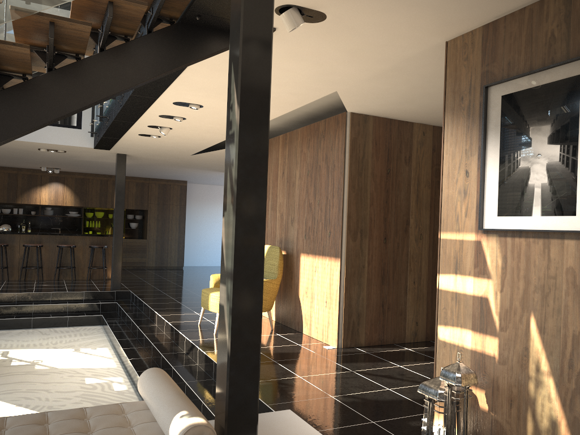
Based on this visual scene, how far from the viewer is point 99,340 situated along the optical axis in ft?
26.2

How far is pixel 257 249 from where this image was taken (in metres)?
2.55

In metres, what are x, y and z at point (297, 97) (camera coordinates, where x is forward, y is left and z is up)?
(5.17, -0.07, 1.31)

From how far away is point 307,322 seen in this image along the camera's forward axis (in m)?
6.35

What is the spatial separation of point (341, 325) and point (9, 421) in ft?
12.3

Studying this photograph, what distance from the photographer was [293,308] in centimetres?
672

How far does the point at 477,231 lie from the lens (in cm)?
321

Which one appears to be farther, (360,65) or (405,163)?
(405,163)

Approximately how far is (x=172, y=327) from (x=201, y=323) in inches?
16.7

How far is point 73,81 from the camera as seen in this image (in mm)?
3045

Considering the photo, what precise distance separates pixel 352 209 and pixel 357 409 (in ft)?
8.31

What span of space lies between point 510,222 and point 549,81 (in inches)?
31.9

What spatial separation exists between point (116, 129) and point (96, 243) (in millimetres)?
5066

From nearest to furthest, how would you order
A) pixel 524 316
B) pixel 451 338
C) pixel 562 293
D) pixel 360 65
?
pixel 562 293 < pixel 524 316 < pixel 451 338 < pixel 360 65

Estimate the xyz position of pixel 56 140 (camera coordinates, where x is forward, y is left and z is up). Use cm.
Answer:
(902, 420, 150)

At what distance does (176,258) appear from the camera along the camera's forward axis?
15.3 m

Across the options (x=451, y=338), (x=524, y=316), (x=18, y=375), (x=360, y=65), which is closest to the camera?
(x=524, y=316)

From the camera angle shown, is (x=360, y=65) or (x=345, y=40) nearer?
(x=345, y=40)

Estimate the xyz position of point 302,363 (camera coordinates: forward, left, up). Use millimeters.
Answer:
(4986, -121, -1385)

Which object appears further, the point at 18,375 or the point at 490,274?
the point at 18,375

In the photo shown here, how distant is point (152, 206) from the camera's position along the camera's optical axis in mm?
14983

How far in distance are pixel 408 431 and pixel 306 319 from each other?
10.0 ft

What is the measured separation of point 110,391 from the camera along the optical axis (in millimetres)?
5594
